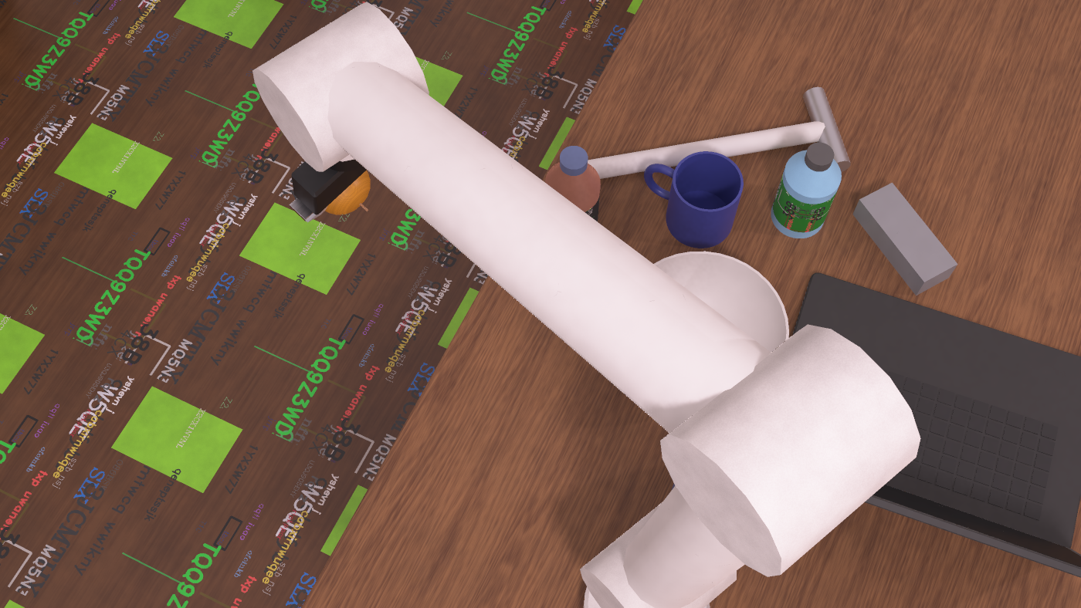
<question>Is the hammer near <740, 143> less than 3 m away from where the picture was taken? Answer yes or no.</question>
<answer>Yes</answer>
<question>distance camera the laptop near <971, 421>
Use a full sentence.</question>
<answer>Relative to the camera, the laptop near <971, 421> sits at a depth of 1.34 m.</answer>
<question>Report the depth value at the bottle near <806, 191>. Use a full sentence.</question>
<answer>From the viewpoint of this photo, the bottle near <806, 191> is 1.37 m away.</answer>
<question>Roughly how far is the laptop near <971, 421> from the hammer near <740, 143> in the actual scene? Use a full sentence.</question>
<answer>Taking depth into account, the laptop near <971, 421> and the hammer near <740, 143> are 0.42 m apart.</answer>
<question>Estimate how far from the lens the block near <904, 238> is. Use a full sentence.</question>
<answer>From the lens, the block near <904, 238> is about 1.42 m away.</answer>
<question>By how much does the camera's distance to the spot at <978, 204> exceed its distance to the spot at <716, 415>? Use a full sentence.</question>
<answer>From the camera, the spot at <978, 204> is more distant than the spot at <716, 415> by 0.82 m.</answer>
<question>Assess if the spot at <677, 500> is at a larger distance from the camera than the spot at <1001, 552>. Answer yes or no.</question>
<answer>No</answer>
